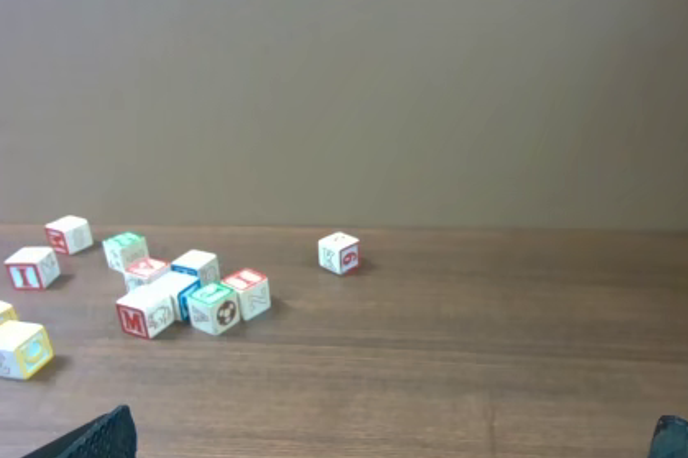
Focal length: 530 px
The depth of the green-sided wooden cube at (x=212, y=299) is 43 centimeters.
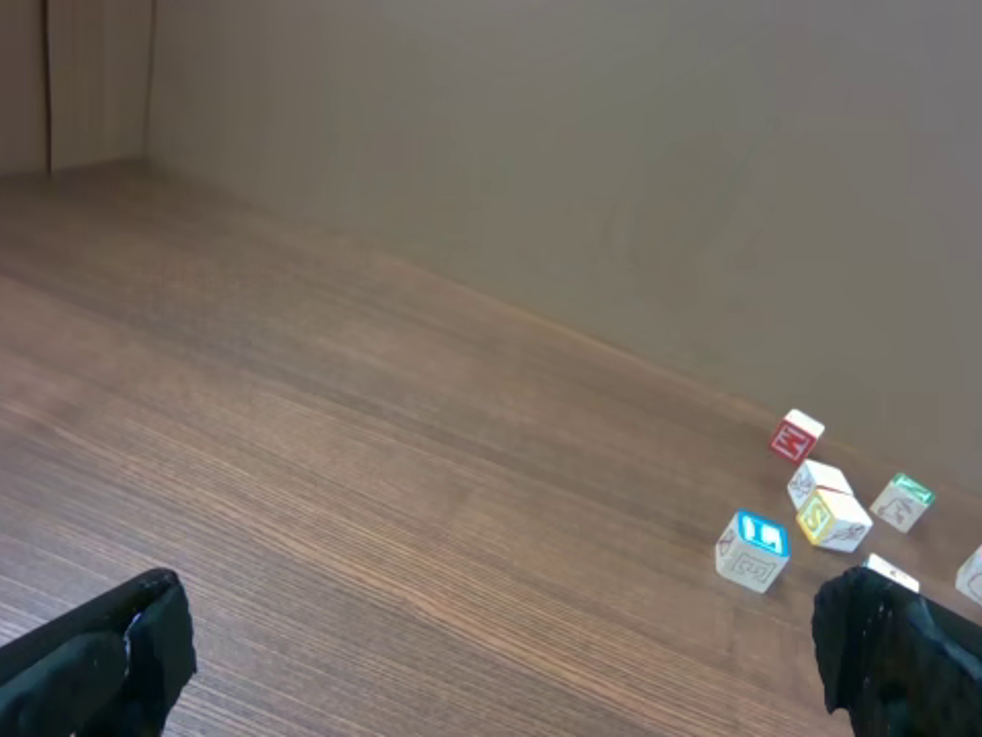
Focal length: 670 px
The depth of the pale wooden cube at (x=751, y=551) is 38 centimeters.
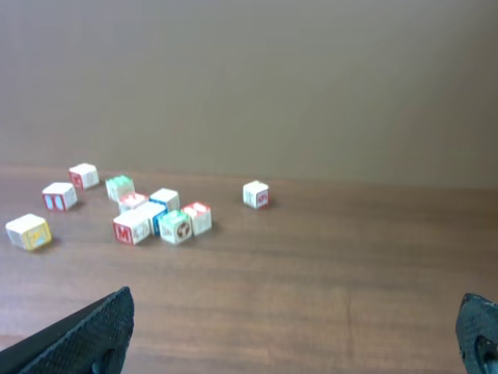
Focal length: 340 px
The depth of the yellow-sided cube at (x=27, y=229) is 40 centimeters.
